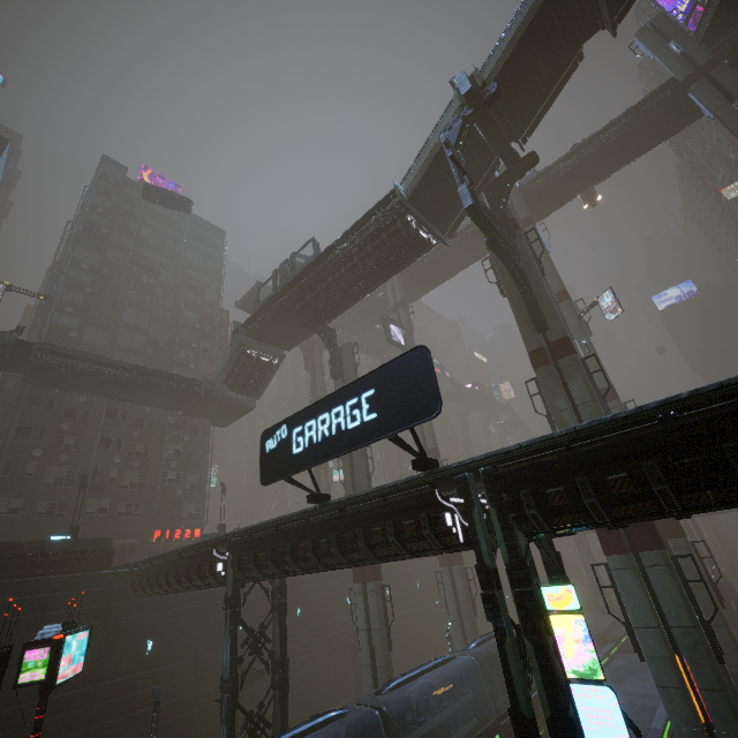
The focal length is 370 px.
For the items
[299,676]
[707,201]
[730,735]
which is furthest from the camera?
[707,201]

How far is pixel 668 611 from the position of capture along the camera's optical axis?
13953 mm

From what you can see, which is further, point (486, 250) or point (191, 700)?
point (486, 250)

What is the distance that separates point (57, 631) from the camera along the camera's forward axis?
12.9m

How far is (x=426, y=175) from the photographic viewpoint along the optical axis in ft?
73.6

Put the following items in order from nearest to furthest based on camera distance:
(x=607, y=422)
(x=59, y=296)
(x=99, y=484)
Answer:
(x=607, y=422) < (x=99, y=484) < (x=59, y=296)

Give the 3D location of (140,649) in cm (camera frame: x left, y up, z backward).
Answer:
(1488, -1825, -2398)

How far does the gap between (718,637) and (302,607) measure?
29.0 m

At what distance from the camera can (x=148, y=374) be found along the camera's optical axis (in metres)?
31.9

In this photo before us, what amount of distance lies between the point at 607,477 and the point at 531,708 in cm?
560

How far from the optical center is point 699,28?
28.2 metres

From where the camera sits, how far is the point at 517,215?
35.9 metres

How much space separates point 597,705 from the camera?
7.62m

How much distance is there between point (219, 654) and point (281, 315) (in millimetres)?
25804

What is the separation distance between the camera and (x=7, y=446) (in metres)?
30.2

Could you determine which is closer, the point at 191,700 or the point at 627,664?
the point at 191,700

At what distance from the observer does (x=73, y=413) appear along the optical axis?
36062mm

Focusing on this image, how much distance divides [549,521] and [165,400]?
115 feet

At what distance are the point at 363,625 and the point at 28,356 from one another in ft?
102

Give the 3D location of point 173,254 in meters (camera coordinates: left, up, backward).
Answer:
(27.66, 16.24, -52.22)

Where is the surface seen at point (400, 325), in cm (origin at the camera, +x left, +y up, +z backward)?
(-353, 482, -4109)

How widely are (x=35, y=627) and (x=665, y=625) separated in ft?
103
